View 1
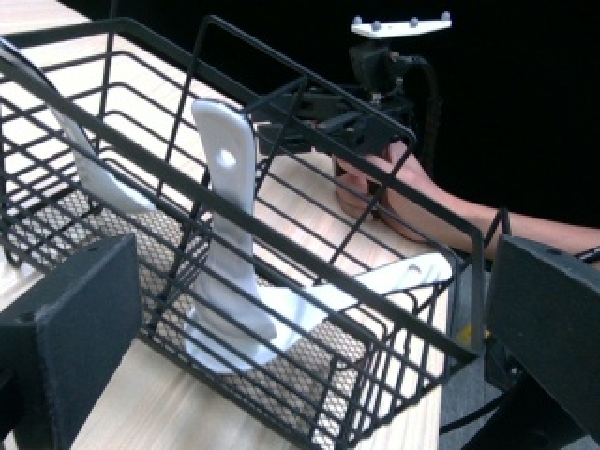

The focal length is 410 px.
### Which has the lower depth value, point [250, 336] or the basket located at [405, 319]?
The basket located at [405, 319]

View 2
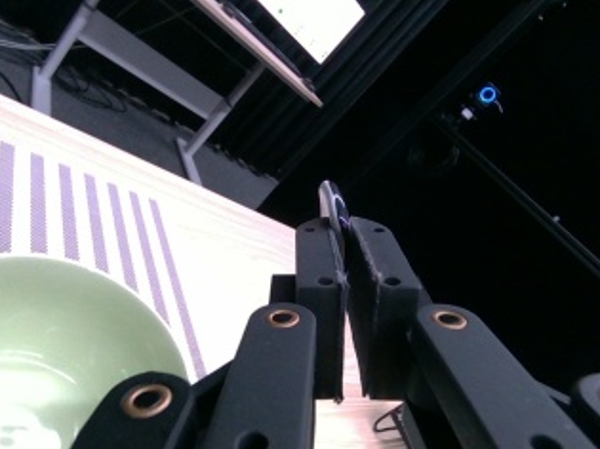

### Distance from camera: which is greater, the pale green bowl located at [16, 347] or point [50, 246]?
Point [50, 246]

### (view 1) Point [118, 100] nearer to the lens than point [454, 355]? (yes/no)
No

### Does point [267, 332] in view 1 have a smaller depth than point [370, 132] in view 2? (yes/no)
Yes

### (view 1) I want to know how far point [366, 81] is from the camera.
32.8 cm

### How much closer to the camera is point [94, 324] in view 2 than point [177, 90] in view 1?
21.0 cm

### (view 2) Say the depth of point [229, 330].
37.8 cm

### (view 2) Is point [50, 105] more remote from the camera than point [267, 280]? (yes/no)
Yes

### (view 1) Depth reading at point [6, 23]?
39.4 cm

